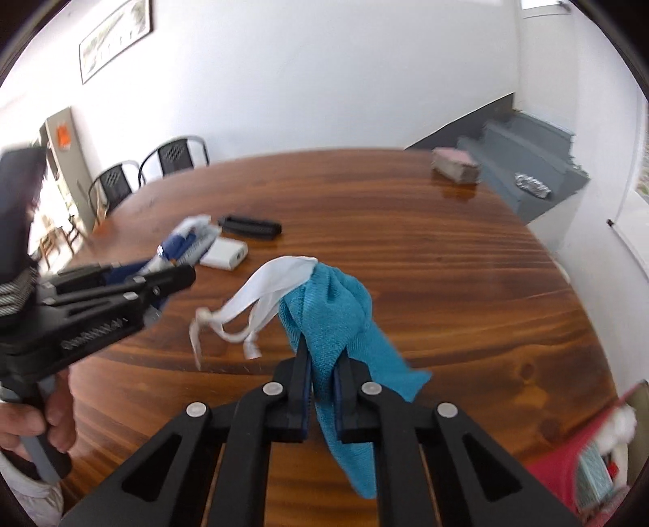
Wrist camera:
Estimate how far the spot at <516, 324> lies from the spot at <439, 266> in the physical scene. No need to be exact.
11 cm
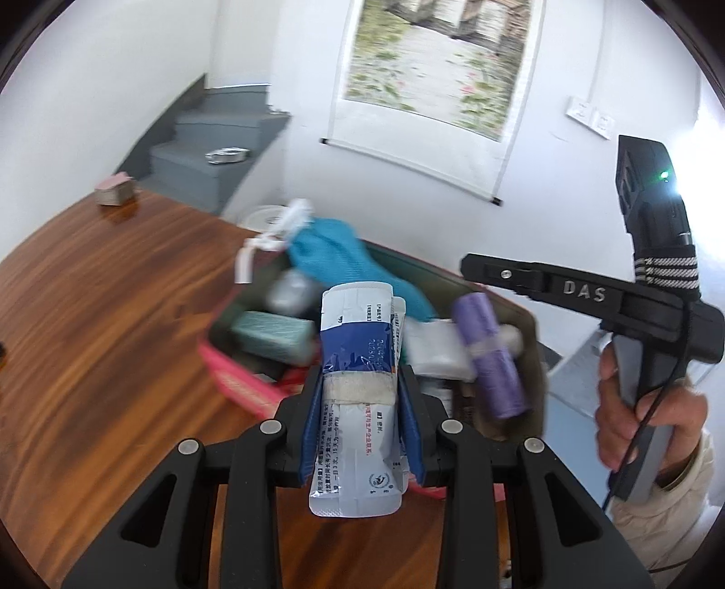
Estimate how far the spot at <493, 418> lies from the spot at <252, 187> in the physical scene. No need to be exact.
140 cm
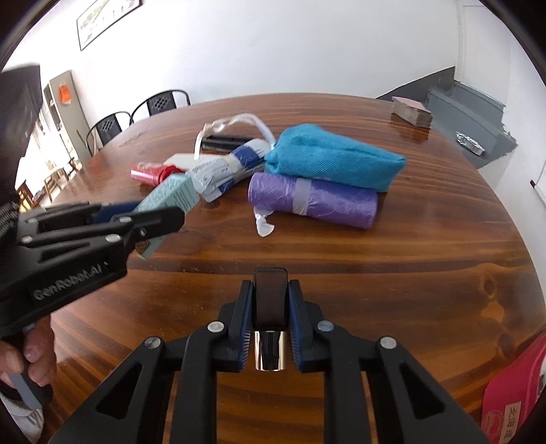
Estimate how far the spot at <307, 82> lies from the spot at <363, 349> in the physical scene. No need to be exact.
184 cm
